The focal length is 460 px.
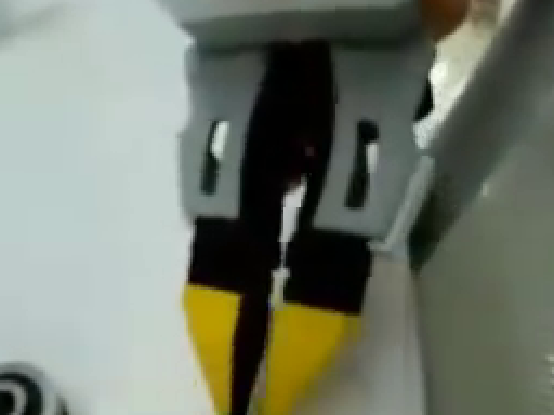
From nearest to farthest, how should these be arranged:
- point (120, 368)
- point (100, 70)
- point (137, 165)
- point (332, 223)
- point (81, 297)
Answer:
point (332, 223)
point (120, 368)
point (81, 297)
point (137, 165)
point (100, 70)

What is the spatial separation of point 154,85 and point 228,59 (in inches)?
10.39

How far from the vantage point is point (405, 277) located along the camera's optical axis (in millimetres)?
210

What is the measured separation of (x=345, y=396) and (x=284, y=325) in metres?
0.052

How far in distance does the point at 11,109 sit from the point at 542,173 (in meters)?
0.414

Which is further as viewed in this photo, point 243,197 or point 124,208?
point 124,208

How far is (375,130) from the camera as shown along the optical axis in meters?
0.132

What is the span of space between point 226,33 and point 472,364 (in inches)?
6.85

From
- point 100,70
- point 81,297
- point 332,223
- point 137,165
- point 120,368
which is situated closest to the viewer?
point 332,223

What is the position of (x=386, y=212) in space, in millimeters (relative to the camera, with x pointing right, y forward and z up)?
(30, 126, -1)

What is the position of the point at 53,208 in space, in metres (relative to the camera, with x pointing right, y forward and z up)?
(-0.129, 0.244, 0.001)

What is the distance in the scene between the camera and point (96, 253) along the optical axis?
0.706ft

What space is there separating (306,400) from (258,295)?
48 millimetres

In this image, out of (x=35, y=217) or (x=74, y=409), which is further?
(x=35, y=217)

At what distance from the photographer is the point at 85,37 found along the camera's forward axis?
54.7 centimetres

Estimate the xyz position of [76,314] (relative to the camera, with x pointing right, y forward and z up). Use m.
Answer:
(-0.087, 0.184, -0.046)

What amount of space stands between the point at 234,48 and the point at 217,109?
2.2cm

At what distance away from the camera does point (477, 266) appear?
0.724 ft

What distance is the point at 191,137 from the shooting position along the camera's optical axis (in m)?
0.154

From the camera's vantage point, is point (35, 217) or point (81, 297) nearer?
point (81, 297)

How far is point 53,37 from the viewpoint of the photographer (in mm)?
572

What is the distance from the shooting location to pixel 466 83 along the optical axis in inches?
9.62

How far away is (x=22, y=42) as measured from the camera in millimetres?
571
